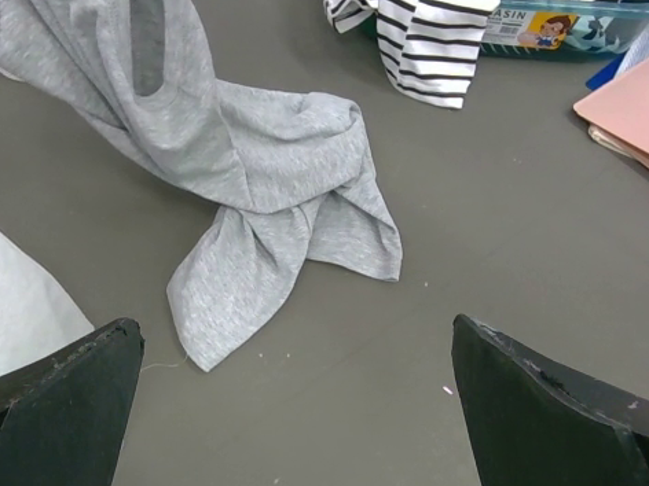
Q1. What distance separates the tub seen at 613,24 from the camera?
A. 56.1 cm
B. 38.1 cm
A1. A. 56.1 cm

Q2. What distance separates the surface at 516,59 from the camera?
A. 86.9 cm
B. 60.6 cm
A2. B. 60.6 cm

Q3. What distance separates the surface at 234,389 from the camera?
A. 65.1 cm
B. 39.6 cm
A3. B. 39.6 cm

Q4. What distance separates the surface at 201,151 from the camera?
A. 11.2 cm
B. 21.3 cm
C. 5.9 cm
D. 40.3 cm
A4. D. 40.3 cm

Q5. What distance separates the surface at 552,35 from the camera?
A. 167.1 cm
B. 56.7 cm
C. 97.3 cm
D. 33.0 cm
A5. B. 56.7 cm

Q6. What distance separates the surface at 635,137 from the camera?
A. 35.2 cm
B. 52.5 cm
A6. B. 52.5 cm

